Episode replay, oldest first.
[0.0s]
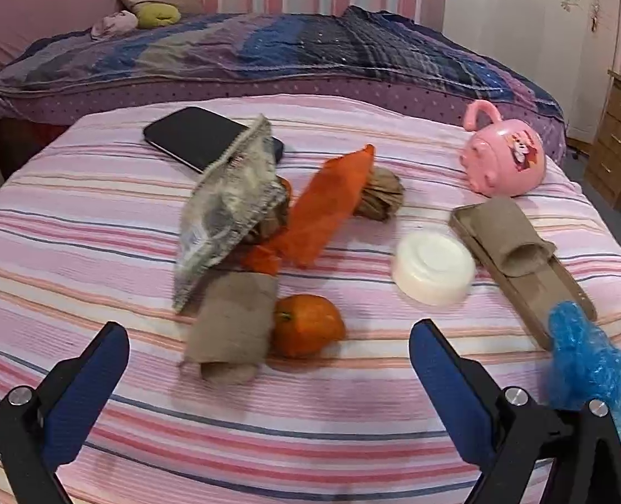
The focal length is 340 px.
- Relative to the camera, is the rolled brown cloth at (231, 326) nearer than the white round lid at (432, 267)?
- Yes
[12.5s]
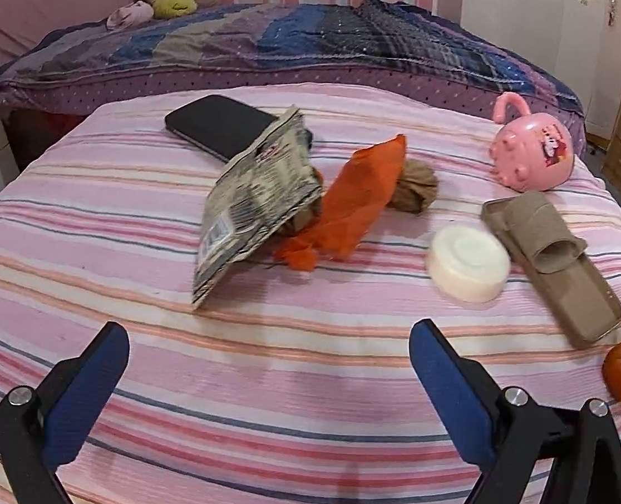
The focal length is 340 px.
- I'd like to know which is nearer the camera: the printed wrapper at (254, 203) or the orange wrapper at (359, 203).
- The printed wrapper
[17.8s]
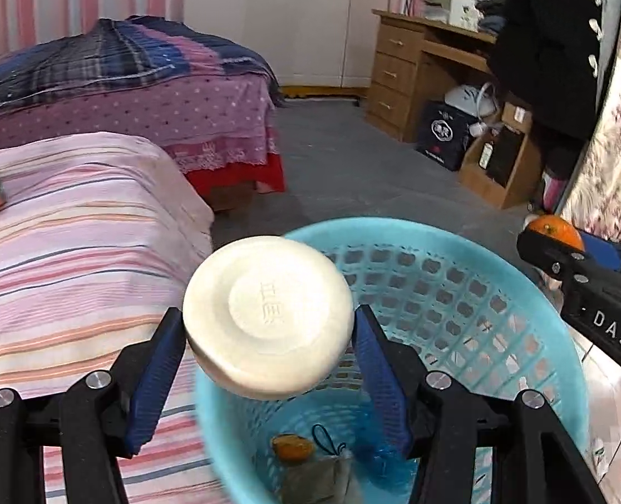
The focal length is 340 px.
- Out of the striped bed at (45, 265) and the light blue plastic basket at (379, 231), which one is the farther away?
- The light blue plastic basket
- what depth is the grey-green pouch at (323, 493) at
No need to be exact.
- 272 millimetres
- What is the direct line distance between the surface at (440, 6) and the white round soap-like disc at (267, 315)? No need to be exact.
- 2292 millimetres
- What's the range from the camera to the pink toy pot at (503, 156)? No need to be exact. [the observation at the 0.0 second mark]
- 276 millimetres
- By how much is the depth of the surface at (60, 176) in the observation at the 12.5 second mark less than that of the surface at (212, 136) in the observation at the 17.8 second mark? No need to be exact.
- 557 millimetres
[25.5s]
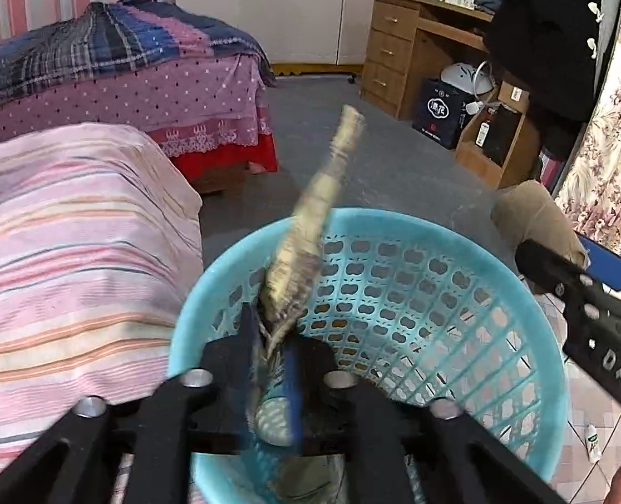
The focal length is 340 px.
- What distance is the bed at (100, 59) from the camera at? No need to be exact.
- 611 millimetres
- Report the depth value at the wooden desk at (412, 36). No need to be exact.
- 1492 millimetres
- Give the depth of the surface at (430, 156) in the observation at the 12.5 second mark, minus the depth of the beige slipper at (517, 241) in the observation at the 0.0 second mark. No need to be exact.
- 109 millimetres
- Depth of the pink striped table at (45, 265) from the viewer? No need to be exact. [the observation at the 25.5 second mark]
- 182 millimetres
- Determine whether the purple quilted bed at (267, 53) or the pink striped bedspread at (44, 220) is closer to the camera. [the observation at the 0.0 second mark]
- The pink striped bedspread
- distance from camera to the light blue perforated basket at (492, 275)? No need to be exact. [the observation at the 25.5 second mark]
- 245 millimetres
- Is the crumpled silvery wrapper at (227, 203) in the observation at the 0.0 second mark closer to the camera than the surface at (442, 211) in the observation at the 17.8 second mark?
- Yes
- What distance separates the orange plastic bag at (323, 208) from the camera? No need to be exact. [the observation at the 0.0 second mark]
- 240 millimetres
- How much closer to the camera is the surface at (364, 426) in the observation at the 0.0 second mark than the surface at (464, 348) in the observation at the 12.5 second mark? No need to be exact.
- 24 millimetres
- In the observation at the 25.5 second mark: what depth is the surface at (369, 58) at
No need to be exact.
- 1833 millimetres
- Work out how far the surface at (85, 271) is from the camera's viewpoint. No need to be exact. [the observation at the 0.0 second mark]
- 199 millimetres
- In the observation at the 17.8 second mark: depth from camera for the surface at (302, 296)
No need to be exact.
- 114 millimetres
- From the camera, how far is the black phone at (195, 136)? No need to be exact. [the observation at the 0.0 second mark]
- 323 millimetres
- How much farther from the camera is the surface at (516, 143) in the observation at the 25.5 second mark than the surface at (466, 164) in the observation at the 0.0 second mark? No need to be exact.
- 917 millimetres
